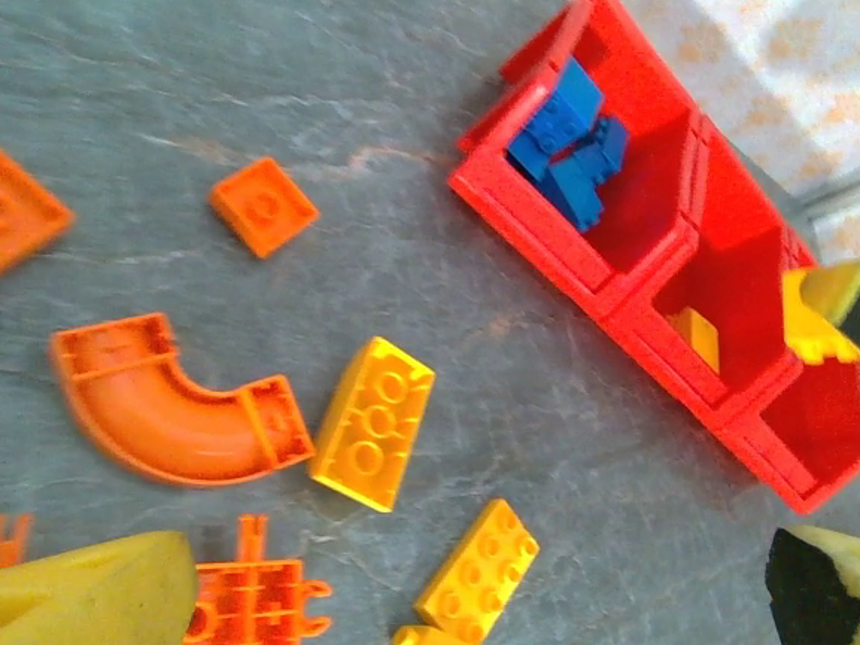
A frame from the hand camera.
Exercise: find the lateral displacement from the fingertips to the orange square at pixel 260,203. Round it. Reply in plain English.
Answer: Estimate: 9cm left.
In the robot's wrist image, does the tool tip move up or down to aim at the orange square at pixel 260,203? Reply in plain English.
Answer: Direction: up.
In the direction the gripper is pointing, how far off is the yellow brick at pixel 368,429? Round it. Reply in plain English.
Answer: About 12cm along the axis.
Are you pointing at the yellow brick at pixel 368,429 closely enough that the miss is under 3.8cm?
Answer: no
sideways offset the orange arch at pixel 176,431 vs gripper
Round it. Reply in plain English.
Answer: Roughly 10cm left for the orange arch at pixel 176,431.
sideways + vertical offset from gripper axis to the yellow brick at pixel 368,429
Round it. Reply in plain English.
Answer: Aligning the claw with the yellow brick at pixel 368,429 in the tool frame takes 4cm left and 6cm down.
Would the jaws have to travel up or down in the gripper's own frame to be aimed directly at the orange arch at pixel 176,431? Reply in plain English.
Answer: In the tool frame, the vertical direction toward the orange arch at pixel 176,431 is down.
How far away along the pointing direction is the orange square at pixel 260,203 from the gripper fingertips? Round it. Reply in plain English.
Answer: 17cm forward.
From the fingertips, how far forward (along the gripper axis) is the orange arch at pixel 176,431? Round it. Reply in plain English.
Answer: Roughly 9cm.
